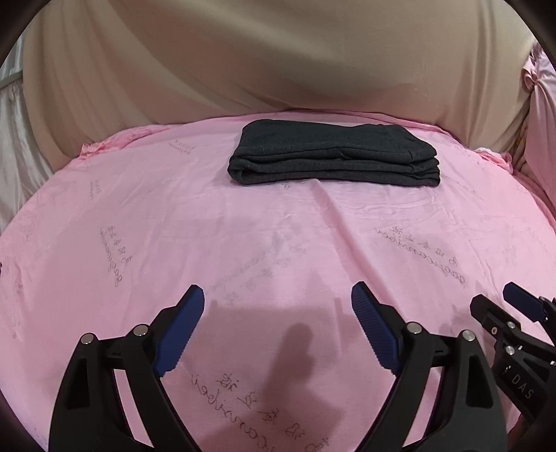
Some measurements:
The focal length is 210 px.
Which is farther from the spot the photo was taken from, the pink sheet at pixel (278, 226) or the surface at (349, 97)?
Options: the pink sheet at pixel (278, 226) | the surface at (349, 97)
the surface at (349, 97)
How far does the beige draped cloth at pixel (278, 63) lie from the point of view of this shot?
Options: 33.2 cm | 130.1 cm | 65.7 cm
33.2 cm
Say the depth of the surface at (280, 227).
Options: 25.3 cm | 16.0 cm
25.3 cm
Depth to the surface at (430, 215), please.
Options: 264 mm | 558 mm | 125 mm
264 mm
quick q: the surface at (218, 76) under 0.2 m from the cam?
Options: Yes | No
No
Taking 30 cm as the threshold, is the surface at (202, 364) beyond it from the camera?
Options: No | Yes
No
